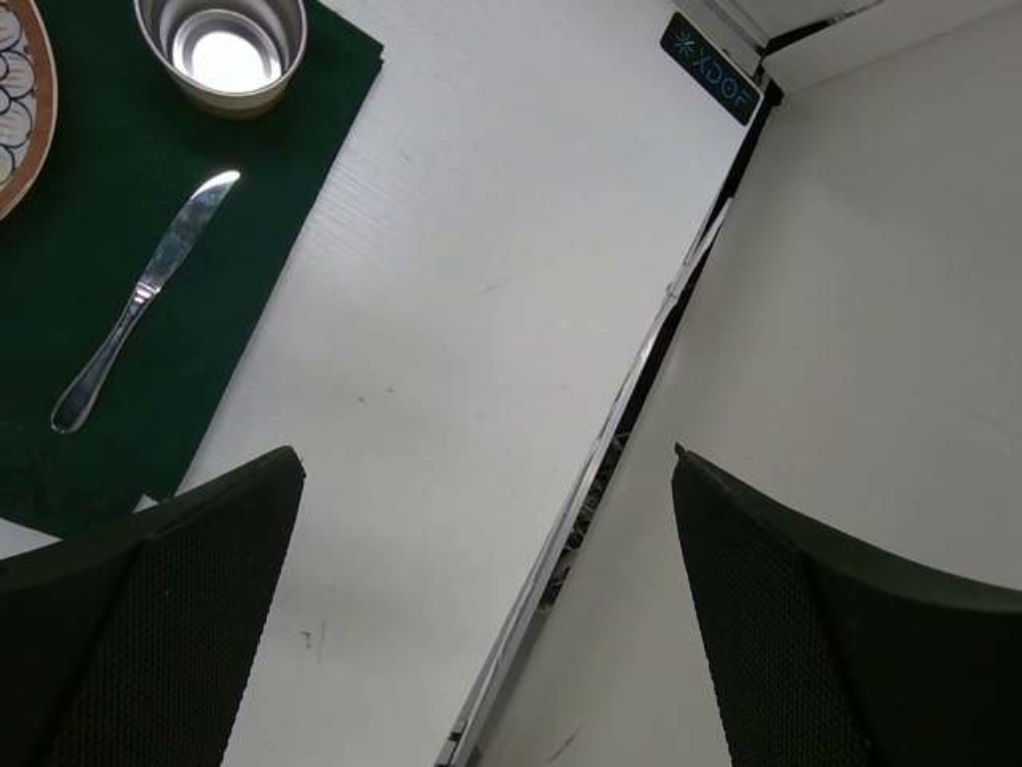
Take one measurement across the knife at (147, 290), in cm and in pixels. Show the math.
Physical span ≈ 18.4 cm
Edge pixels: (57, 432), (222, 173)
Apparent span = √((222 - 57)² + (432 - 173)²) = 307 px
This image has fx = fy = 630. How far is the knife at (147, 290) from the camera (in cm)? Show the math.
Depth = focal length × physical span / apparent span = 630 × 18.4 / 307 = 37.8 cm
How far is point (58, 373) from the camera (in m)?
0.364
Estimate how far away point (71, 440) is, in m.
0.369
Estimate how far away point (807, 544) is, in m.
0.089
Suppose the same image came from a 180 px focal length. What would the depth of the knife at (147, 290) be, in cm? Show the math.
Depth = focal length × physical span / apparent span = 180 × 18.4 / 307 = 10.8 cm
